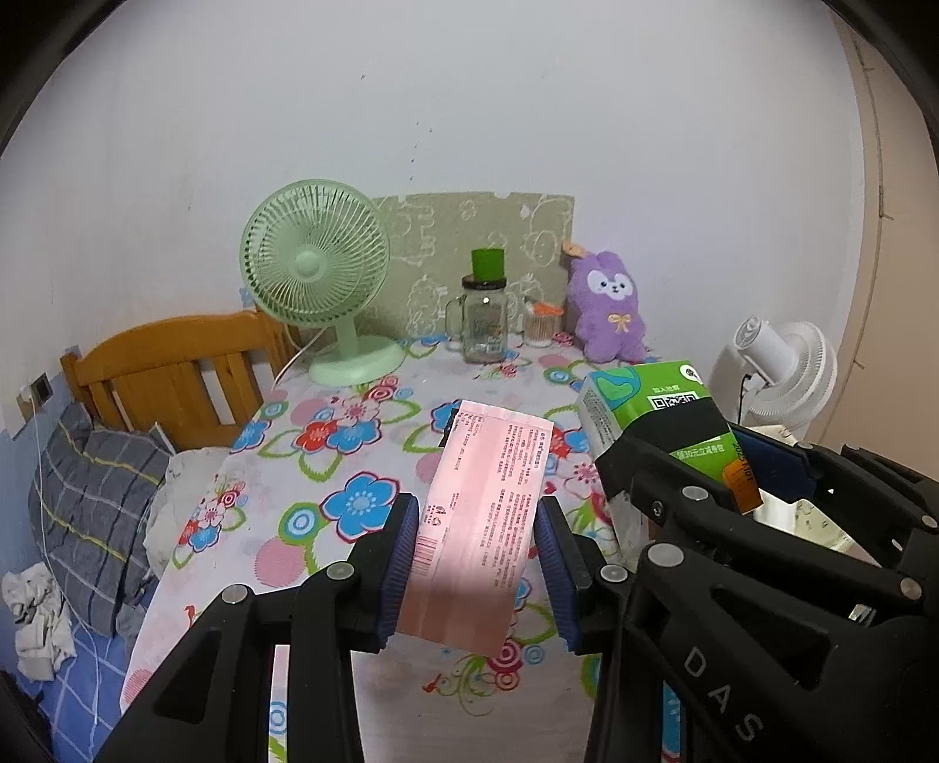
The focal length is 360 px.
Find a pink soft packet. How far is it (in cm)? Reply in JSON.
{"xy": [477, 517], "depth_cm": 11.6}
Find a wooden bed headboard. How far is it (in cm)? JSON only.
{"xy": [164, 367], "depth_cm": 64.3}
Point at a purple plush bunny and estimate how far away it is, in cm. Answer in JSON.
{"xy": [601, 290], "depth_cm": 58.4}
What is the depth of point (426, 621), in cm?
10.0
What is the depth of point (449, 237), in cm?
61.3
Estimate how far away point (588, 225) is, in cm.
61.0
